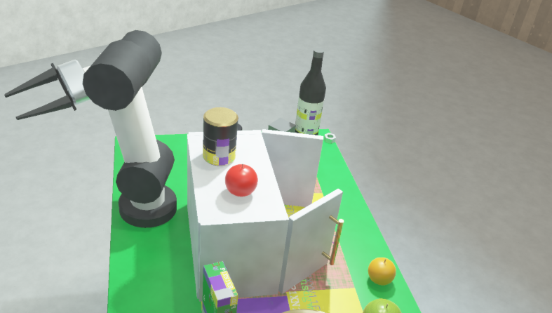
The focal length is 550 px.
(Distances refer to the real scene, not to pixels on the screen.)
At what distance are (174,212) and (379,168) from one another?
63.67 inches

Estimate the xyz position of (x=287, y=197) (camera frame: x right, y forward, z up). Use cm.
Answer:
(3.1, 144.3, -10.8)

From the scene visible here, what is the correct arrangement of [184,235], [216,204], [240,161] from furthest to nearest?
[184,235], [240,161], [216,204]

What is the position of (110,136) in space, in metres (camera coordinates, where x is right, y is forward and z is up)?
(-0.841, 2.789, 0.101)

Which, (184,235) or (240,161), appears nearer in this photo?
(240,161)

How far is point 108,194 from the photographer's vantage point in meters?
2.434

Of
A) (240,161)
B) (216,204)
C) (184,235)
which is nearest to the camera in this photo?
(216,204)

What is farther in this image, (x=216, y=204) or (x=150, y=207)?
(x=150, y=207)

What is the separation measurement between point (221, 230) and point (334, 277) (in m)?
0.345

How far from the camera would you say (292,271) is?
119.3 centimetres

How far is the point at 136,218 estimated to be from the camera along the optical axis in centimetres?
132.1

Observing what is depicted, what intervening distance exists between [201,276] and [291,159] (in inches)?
15.32

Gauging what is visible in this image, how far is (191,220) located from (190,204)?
0.045 m

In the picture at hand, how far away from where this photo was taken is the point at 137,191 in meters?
1.286

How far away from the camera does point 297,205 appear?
4.779 feet

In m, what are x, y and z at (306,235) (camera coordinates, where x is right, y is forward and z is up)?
(0.063, 1.154, -0.166)

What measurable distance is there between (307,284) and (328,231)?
0.437 feet

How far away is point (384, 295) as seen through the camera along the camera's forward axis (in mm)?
1242

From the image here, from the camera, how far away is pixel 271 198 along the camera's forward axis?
44.62 inches

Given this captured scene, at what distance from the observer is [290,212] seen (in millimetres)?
1440

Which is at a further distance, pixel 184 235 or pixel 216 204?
pixel 184 235

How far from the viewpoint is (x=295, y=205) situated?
146.2cm

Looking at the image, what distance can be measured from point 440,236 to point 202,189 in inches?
62.21
